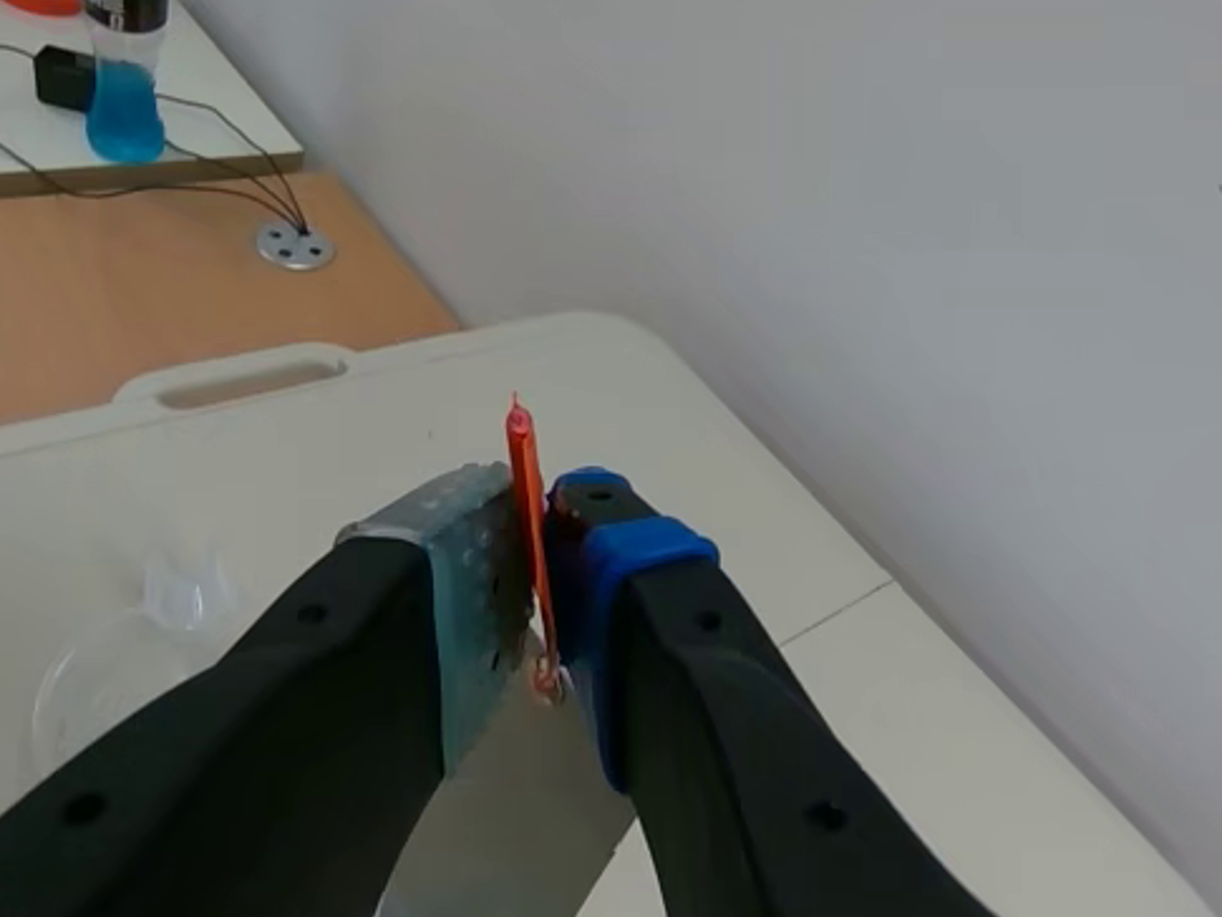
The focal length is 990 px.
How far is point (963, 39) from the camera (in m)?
0.55
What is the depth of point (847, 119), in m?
0.61
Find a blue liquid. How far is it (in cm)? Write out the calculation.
Location: (124, 117)
Endpoints: (125, 64), (125, 162)
Apparent span = 162 − 64 = 98 px
True span ≈ 9.0 cm
Distance = focal length × true span / apparent span = 990 × 9.0 / 98 = 90.9 cm
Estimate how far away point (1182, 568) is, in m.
0.55
